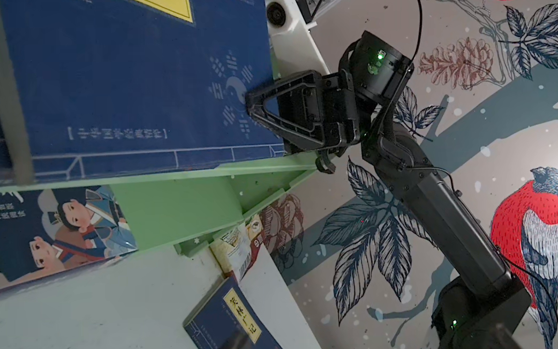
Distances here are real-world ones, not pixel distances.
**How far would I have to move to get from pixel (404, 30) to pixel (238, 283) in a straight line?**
617 mm.

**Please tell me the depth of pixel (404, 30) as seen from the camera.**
784 mm.

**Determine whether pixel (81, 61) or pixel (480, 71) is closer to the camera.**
Pixel (81, 61).

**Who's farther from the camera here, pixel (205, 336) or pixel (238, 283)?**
Pixel (238, 283).

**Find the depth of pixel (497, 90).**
704 mm.

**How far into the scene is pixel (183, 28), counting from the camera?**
236 mm.

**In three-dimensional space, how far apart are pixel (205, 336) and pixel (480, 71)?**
708 mm.

